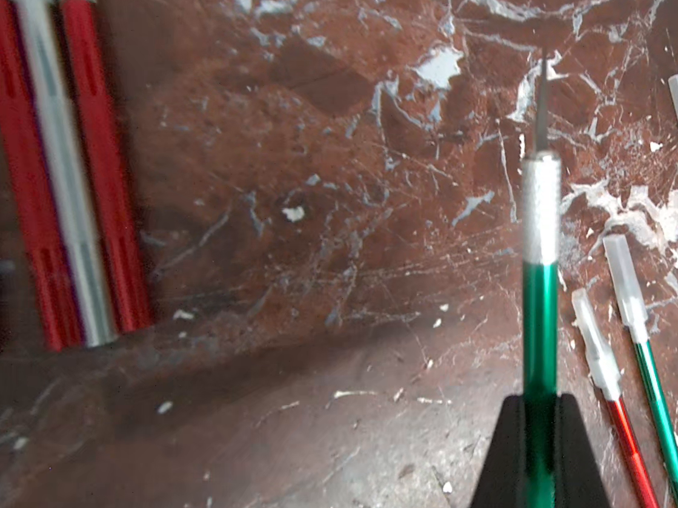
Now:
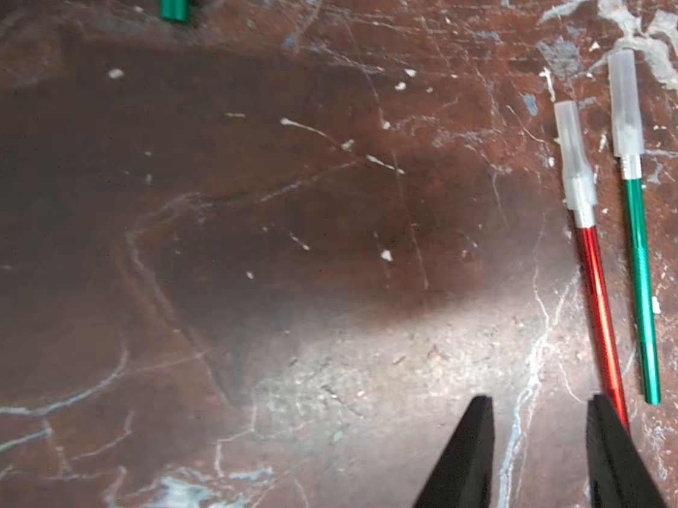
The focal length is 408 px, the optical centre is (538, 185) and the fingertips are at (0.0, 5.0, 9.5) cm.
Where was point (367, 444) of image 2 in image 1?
out of view
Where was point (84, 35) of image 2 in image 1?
[128, 380]
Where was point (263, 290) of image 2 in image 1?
out of view
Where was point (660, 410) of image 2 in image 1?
out of view
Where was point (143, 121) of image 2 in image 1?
[198, 445]
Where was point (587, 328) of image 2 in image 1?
[627, 484]
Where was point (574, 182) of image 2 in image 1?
[599, 363]
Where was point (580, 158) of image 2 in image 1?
[597, 337]
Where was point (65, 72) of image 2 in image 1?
[111, 425]
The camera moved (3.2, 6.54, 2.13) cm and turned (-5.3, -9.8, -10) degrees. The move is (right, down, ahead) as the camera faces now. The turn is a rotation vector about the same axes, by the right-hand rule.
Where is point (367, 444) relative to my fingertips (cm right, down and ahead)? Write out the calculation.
Match in image 1: out of view, so can't triangulate
Depth ≈ 15.3 cm
Right of the camera ≈ -6.4 cm
Down from the camera ≈ 9.1 cm
From the fingertips = (right, down, depth) − fingertips = (-6.4, 9.1, 15.3) − (0.0, 5.0, 9.5) = (-6.4, 4.1, 5.8) cm
Between the fingers? no
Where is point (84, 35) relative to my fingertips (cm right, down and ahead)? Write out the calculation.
Match in image 1: (128, 380)
Lens distortion: small, but non-square pixels can throw off triangulation
Depth ≈ 12.5 cm
Right of the camera ≈ -14.0 cm
Down from the camera ≈ -4.3 cm
From the fingertips = (right, down, depth) − fingertips = (-14.0, -4.3, 12.5) − (0.0, 5.0, 9.5) = (-14.0, -9.3, 3.0) cm
Between the fingers? no
